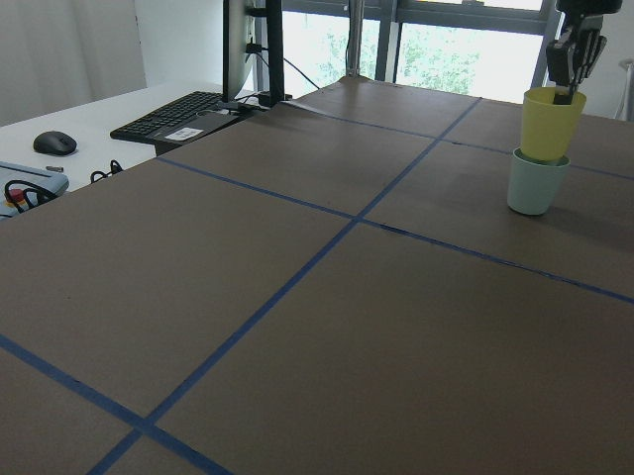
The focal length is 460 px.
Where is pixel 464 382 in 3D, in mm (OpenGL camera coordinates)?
(132, -128, -411)

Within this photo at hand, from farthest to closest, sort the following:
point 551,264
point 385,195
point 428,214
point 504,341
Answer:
1. point 385,195
2. point 428,214
3. point 551,264
4. point 504,341

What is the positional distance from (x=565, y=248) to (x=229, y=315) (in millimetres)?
445

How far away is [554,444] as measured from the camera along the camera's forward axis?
1.187 feet

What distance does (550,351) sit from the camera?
1.469ft

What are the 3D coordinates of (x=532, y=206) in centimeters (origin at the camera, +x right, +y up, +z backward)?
(31.4, 4.8, -67.1)

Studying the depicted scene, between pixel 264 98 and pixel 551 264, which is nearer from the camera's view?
pixel 551 264

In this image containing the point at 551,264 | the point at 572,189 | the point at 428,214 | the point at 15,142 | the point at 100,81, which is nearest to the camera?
the point at 551,264

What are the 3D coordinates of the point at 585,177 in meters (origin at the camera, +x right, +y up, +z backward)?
(0.476, 0.110, -0.813)

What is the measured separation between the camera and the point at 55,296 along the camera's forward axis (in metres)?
0.489

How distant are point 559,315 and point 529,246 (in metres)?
0.137

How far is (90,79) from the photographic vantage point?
2.166 metres

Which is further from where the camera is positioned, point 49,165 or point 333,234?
point 49,165

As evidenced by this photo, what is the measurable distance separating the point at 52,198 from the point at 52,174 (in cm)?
20.6

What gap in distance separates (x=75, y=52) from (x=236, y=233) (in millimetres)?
1969

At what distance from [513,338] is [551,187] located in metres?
0.291

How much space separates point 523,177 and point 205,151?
1.769 feet

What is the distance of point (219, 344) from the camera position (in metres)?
0.439

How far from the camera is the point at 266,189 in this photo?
2.383 feet

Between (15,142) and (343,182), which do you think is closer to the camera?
(343,182)

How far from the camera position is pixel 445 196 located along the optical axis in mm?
726

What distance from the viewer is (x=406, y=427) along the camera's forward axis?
14.54 inches

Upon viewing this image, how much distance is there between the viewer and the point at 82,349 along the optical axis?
1.401ft
